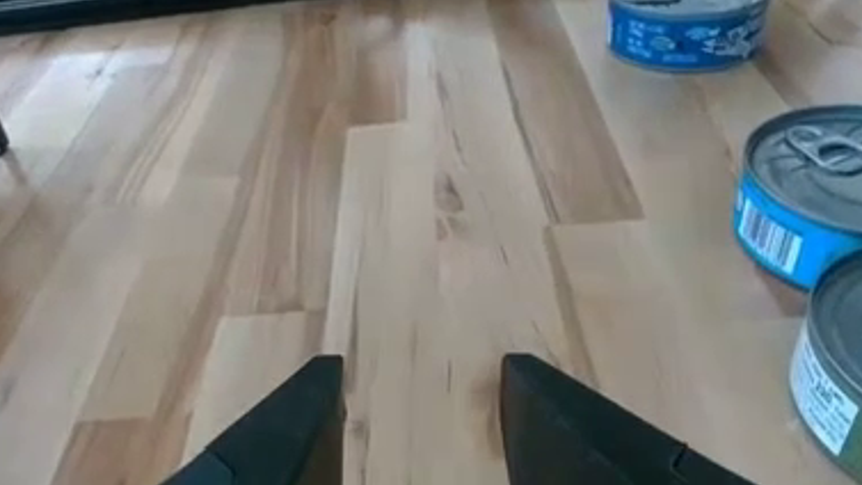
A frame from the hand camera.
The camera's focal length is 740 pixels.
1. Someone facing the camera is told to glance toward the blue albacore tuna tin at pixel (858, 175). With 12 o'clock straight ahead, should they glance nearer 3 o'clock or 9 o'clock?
9 o'clock
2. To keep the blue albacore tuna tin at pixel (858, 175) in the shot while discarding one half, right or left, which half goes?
Left
